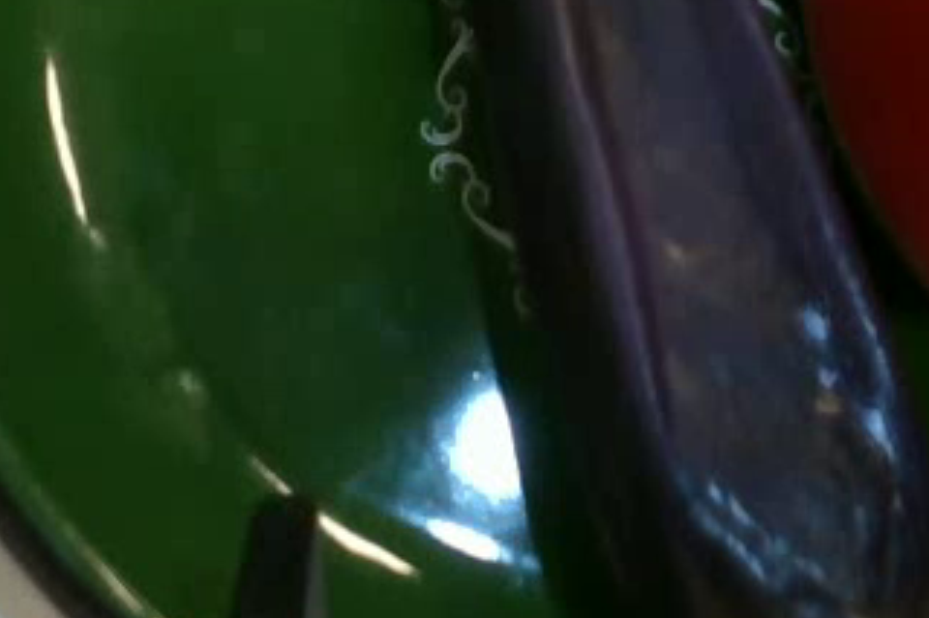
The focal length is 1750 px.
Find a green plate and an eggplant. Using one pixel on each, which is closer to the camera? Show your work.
Green plate: at (190, 274), depth ≈ 24.7 cm
Eggplant: at (764, 506), depth ≈ 21.4 cm
Comparison: 21.4 < 24.7
Answer: eggplant
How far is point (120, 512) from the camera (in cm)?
22.0
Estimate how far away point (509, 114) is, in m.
0.24
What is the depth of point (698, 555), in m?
0.21
